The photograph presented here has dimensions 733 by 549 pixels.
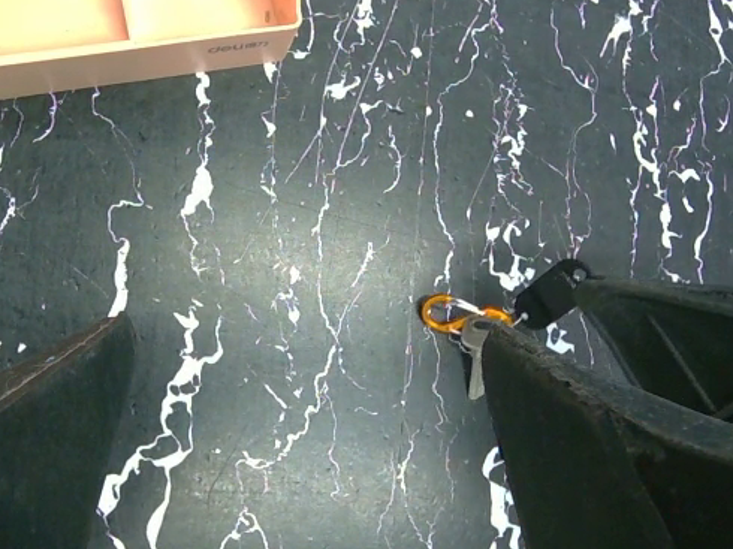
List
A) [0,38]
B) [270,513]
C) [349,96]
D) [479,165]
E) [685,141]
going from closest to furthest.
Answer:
[0,38] → [270,513] → [349,96] → [479,165] → [685,141]

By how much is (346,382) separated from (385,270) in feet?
0.219

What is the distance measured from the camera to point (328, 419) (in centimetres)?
32.4

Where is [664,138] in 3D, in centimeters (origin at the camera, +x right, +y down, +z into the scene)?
(19.8, -9.1, 40.5)

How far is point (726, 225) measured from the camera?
0.417 m

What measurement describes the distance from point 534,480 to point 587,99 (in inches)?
12.97

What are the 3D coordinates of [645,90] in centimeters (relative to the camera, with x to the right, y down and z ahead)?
(18.5, -12.3, 40.3)

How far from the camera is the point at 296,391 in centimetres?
31.9

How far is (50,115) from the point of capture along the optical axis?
0.286 meters

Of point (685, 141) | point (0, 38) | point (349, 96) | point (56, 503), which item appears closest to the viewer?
point (56, 503)

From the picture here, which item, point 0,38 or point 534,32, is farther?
point 534,32

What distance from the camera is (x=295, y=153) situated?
1.068 feet

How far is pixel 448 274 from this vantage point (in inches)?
13.81

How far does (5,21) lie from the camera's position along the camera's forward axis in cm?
26.0

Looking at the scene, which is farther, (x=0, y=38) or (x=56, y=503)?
(x=0, y=38)

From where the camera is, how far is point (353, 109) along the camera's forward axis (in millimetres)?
338

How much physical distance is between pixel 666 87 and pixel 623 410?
0.384 metres

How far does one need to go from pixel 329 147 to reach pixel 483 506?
0.226 metres

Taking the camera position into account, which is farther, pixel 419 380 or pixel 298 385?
pixel 419 380

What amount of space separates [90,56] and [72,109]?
4.3cm

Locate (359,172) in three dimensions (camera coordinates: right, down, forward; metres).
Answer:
(-0.004, -0.058, 0.337)

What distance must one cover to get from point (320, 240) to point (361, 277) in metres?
0.031

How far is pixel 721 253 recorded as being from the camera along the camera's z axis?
414mm
